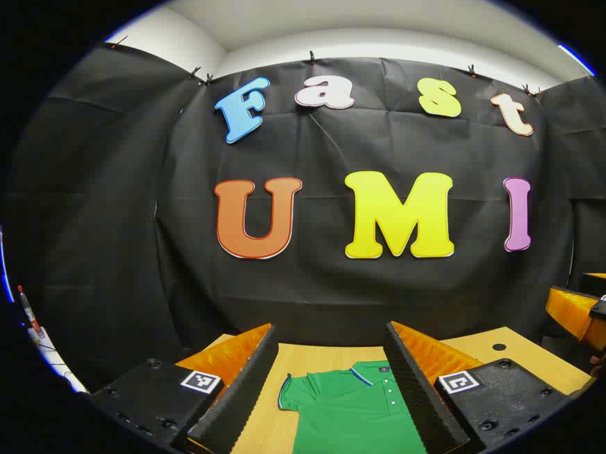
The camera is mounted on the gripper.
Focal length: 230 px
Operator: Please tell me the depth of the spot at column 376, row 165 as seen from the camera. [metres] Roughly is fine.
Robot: 0.61 m
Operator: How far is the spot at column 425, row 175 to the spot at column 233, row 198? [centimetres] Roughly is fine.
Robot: 60 cm
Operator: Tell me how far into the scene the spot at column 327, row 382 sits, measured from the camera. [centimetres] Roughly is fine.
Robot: 39 cm
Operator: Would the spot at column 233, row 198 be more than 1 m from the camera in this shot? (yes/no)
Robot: No
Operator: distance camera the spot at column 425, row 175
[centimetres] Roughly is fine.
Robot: 57 cm
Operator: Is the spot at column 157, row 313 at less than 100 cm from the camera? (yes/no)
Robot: Yes
